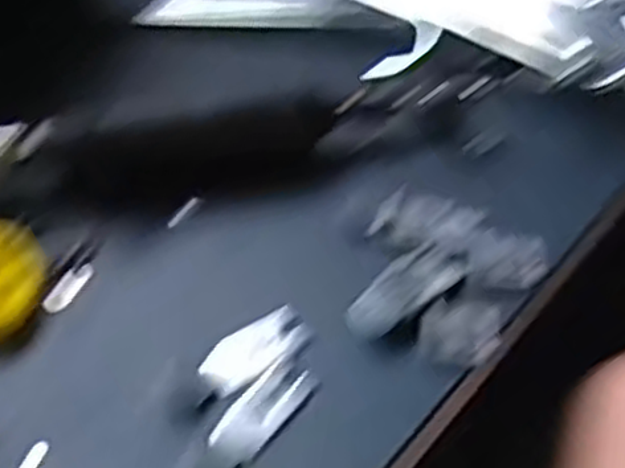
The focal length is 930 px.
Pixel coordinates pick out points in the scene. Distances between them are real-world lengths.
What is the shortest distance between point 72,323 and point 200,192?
103 millimetres

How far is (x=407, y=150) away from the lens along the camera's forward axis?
0.502m

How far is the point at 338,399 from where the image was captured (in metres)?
0.385

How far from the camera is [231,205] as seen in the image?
46.9cm

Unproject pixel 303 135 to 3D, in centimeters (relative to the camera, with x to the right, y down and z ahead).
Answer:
(-0.5, -5.1, 47.7)

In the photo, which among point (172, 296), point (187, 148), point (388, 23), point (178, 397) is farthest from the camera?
point (388, 23)

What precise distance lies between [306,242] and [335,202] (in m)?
0.033

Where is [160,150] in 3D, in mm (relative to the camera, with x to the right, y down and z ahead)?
(-77, -43, 468)

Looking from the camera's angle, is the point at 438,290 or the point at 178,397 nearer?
the point at 178,397

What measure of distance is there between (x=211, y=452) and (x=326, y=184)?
0.560 ft

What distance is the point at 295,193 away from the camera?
1.562ft

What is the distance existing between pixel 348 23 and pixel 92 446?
0.309 metres

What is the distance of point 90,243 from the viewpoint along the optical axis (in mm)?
437

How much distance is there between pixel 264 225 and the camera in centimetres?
45.8

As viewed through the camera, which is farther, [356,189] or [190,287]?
[356,189]

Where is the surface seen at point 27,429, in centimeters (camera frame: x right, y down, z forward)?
(-11.4, 7.8, 36.8)

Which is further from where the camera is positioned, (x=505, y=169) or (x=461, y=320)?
(x=505, y=169)

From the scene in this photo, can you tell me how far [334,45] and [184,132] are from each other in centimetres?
13.6

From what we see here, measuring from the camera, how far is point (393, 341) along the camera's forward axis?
405 mm

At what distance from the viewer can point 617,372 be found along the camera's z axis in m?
0.460

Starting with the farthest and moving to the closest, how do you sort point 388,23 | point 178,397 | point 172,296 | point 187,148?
point 388,23, point 187,148, point 172,296, point 178,397

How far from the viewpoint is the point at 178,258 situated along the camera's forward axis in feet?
1.434

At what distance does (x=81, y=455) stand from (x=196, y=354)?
63mm
